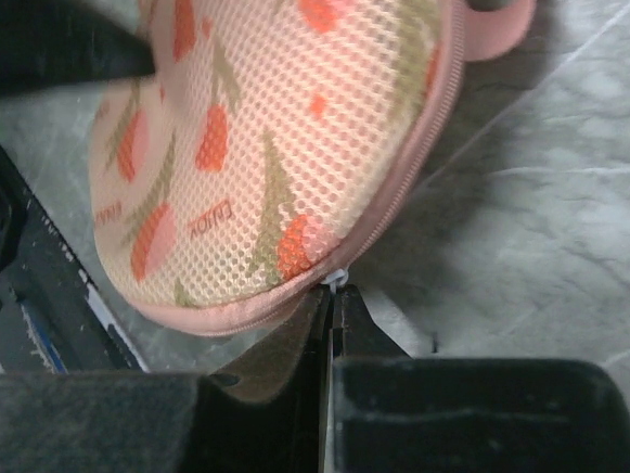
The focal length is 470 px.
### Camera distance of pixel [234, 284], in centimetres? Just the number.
14.0

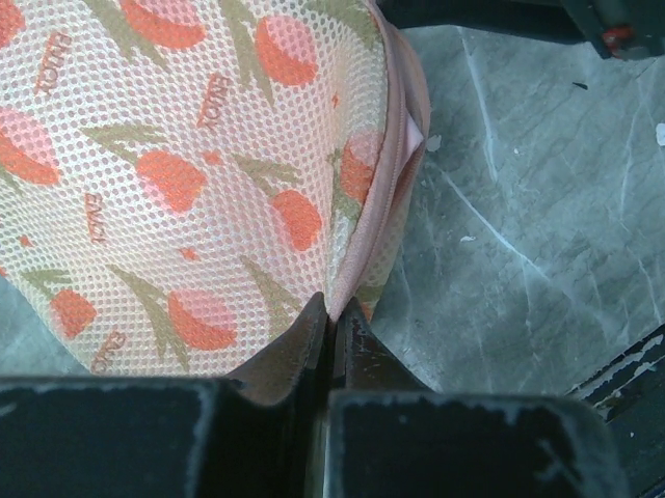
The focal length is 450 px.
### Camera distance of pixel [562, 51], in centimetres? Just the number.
19.8

